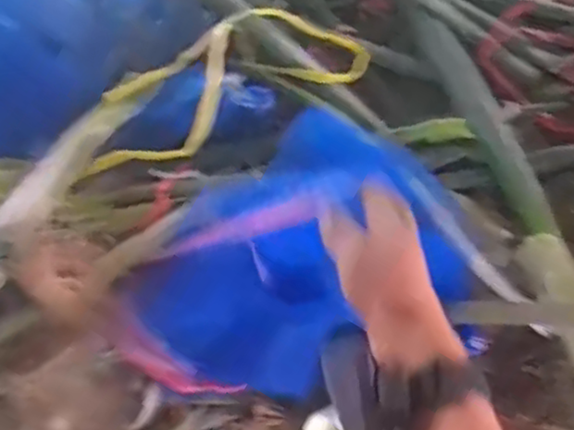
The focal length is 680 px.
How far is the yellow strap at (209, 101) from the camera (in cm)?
78.5
